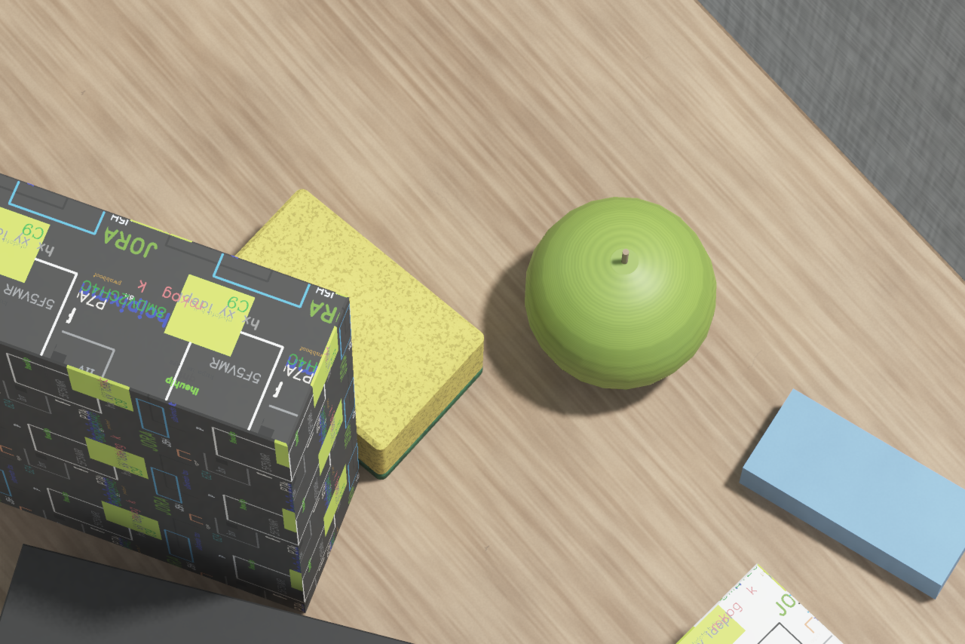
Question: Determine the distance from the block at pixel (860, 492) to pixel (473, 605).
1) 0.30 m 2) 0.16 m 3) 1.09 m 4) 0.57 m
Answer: 2

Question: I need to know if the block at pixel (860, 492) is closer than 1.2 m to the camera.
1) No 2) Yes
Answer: 1

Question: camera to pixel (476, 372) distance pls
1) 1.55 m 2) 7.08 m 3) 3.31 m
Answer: 1

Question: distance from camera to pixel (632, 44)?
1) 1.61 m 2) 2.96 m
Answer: 1

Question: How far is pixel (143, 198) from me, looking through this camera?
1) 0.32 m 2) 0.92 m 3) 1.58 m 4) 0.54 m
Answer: 3

